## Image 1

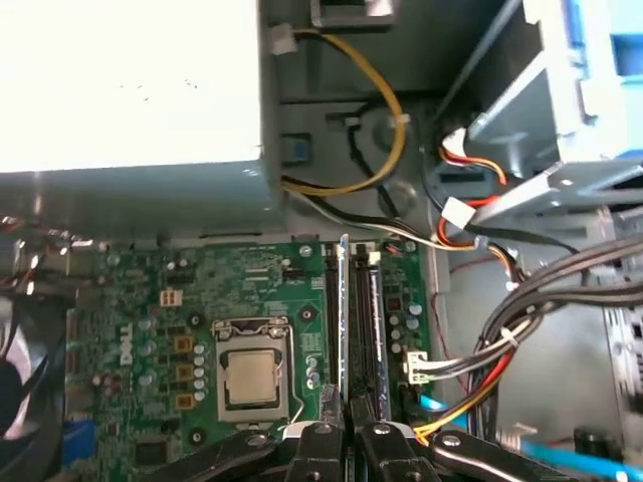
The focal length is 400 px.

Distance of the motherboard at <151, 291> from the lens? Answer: That's 26.9 centimeters.
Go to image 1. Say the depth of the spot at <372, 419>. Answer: Its depth is about 11.6 centimeters.
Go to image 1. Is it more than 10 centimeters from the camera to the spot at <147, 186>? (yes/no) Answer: Yes
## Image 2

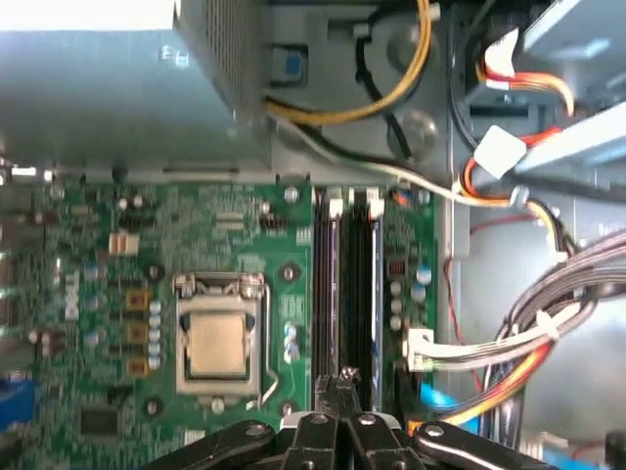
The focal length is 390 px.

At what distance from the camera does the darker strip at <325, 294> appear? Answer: Roughly 21.0 centimeters from the viewpoint.
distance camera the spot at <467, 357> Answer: The depth is 17.0 centimeters.
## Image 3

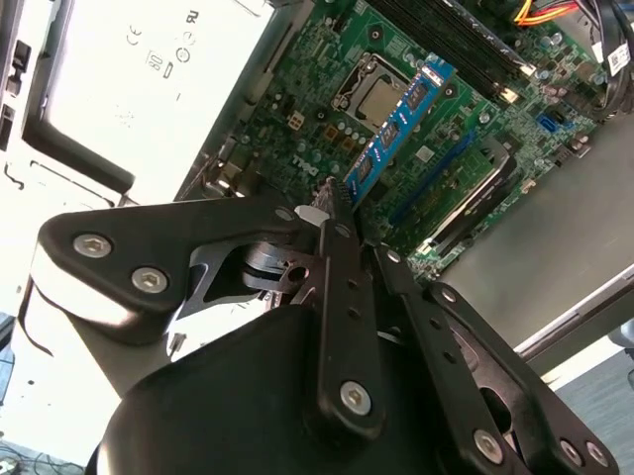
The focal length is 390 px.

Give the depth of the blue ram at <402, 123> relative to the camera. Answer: It's 14.8 centimeters away.
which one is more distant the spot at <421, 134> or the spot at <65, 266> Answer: The spot at <421, 134> is more distant.
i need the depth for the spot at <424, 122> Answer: 33.2 centimeters or so.
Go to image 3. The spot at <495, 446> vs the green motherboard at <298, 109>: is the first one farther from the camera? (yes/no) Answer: No
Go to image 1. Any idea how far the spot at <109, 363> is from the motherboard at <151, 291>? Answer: That's roughly 5.4 centimeters.
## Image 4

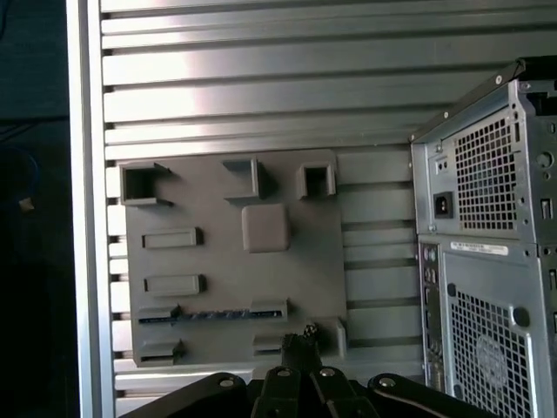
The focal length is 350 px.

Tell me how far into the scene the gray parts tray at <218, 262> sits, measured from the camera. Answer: That's 34.5 centimeters.
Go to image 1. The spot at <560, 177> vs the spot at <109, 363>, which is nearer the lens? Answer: The spot at <560, 177> is in front.
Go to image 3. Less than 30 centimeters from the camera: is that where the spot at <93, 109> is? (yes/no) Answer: Yes
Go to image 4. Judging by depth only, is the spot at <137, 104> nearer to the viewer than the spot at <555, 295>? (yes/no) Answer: No
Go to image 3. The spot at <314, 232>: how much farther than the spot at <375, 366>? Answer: by 5.2 centimeters
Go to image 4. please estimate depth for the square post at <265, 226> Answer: 20.8 centimeters.
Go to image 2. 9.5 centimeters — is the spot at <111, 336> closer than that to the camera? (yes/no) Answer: No
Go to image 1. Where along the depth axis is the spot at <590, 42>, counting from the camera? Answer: About 14.1 centimeters.
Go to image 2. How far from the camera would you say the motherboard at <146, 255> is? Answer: I'd estimate 21.6 centimeters.
